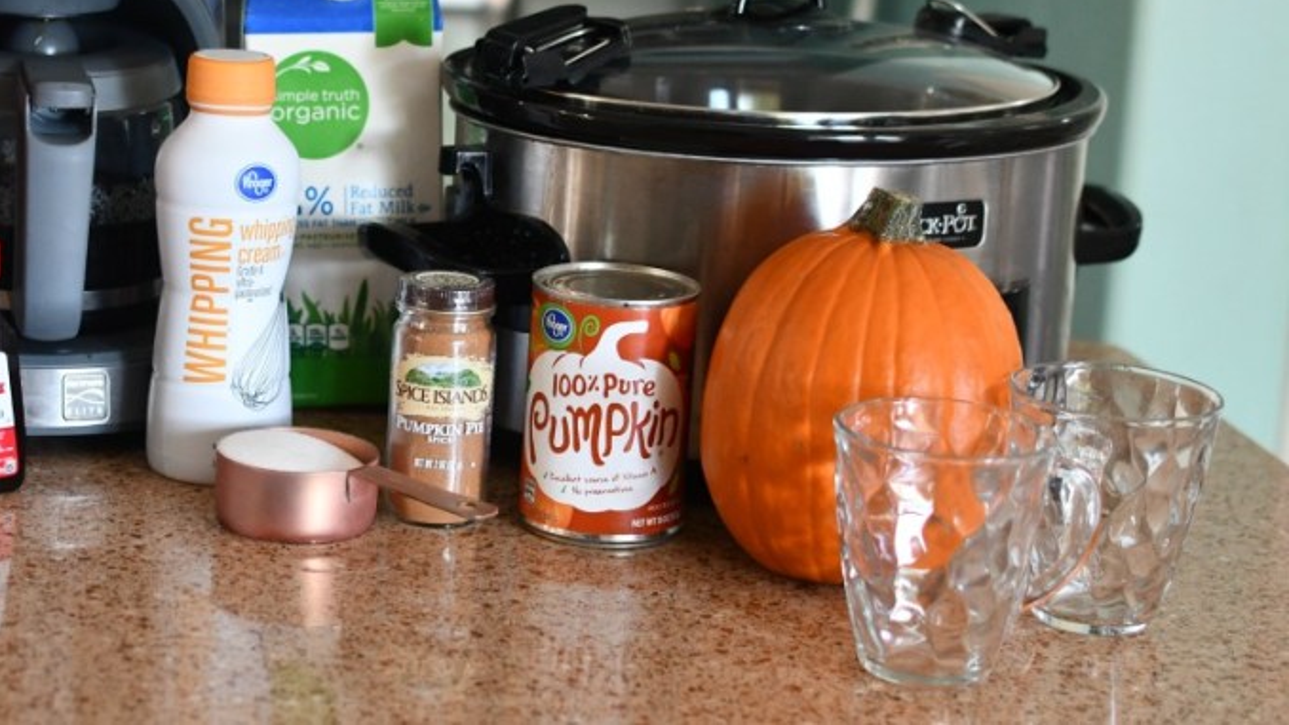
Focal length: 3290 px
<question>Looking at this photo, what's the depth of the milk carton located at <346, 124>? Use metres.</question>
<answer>1.661 m</answer>
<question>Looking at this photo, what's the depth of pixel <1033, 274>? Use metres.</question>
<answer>1.593 m</answer>
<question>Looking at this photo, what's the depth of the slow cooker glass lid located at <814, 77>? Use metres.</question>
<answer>1.577 m</answer>
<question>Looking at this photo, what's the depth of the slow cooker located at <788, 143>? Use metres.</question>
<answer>1.520 m</answer>
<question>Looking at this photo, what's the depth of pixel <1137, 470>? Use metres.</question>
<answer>1.438 m</answer>
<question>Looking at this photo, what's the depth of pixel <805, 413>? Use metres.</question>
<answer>1.451 m</answer>
